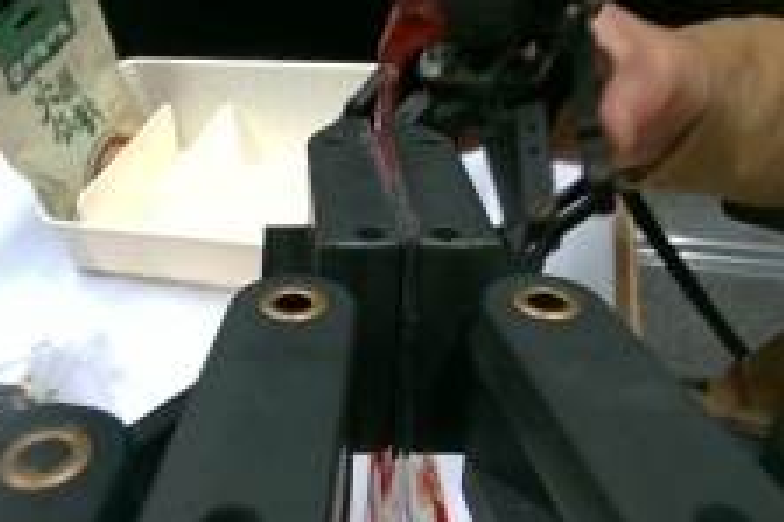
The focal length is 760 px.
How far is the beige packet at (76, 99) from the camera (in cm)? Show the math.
Physical span ≈ 12.1 cm
Edge pixels: (11, 4), (114, 154)
Span in pixels = √((114 - 11)² + (154 - 4)²) = 182 px
Distance from the camera = focal length × physical span / span in pixels = 760 × 12.1 / 182 = 50.5 cm
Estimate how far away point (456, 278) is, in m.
0.087
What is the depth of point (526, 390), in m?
0.068
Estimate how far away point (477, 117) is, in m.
0.284
